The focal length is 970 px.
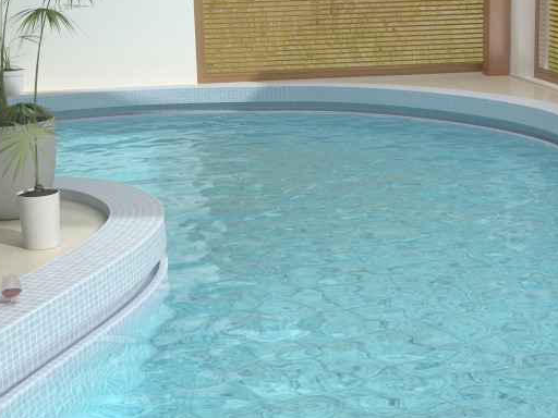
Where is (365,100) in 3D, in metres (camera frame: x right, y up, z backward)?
(1.07, 1.35, -11.92)

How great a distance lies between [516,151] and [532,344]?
16.0 feet

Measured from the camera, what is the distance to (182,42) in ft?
42.7

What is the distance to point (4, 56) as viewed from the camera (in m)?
12.8

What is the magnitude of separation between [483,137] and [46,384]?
6714 mm

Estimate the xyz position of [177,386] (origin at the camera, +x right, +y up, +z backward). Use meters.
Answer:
(-0.46, -0.80, -4.44)

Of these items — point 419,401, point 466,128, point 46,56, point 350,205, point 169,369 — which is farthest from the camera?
point 46,56

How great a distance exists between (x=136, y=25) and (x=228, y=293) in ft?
26.3

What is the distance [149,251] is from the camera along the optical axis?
5.65m

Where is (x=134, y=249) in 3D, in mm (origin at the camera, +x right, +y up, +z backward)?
(-805, -226, -5413)

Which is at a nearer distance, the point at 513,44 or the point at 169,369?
the point at 169,369

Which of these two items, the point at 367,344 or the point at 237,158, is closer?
the point at 367,344

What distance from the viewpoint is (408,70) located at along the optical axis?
13.6m

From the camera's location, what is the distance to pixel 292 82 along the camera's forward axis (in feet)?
43.6

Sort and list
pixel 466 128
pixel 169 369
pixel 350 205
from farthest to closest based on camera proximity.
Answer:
1. pixel 466 128
2. pixel 350 205
3. pixel 169 369

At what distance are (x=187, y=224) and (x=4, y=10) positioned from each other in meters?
6.87

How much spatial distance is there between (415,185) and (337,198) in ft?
2.55

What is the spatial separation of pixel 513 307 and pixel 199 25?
8.77m

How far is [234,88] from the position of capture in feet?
40.6

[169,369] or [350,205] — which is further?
[350,205]

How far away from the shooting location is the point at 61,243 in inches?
230

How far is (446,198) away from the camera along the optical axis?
25.2ft

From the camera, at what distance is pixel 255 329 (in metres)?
5.09
